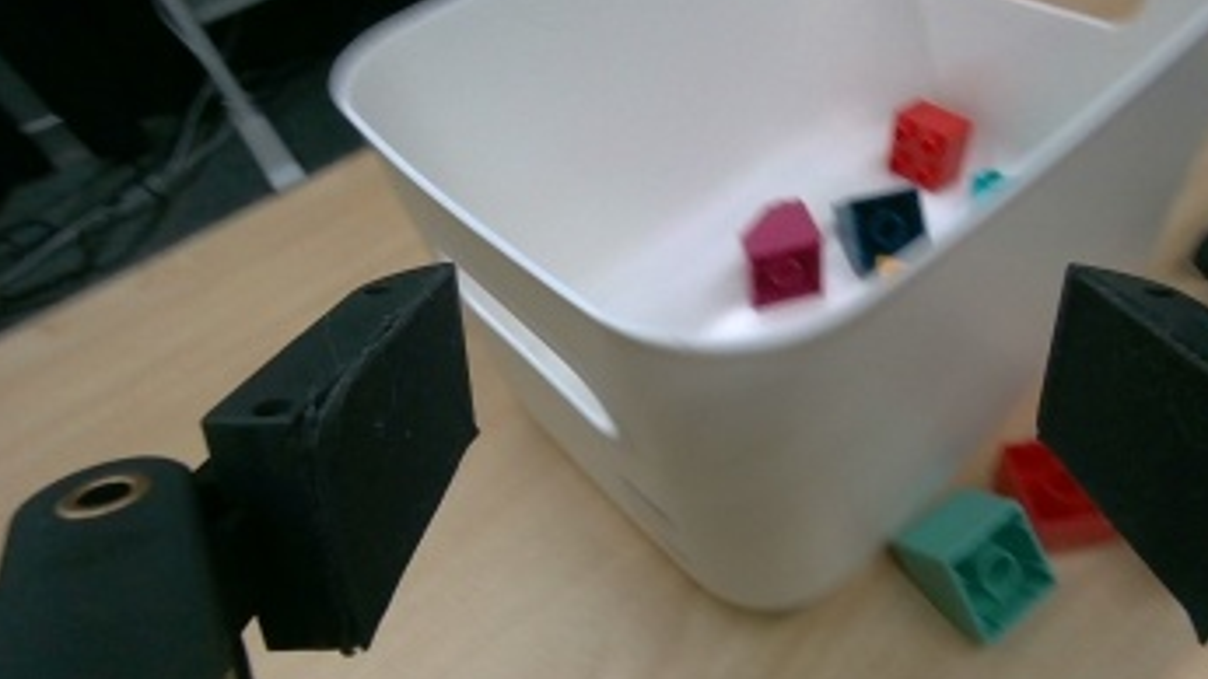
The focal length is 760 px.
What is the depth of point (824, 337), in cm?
13.4
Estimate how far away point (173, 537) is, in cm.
5.8
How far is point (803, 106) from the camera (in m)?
0.373
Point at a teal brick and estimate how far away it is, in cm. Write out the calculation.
Pixel: (978, 558)
Edge pixels: (934, 604), (1025, 513)
Apparent size = √((1025 - 934)² + (604 - 513)²) = 129 px
True size ≈ 4.0 cm
Distance = focal length · true size / apparent size = 760 · 4.0 / 129 = 23.6 cm
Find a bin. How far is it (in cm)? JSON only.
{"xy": [547, 127], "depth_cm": 28.2}
